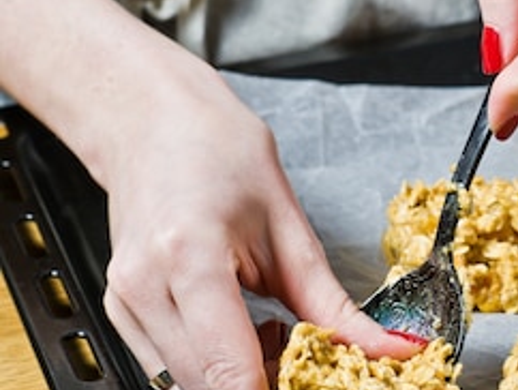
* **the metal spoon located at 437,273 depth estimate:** 35.6 inches
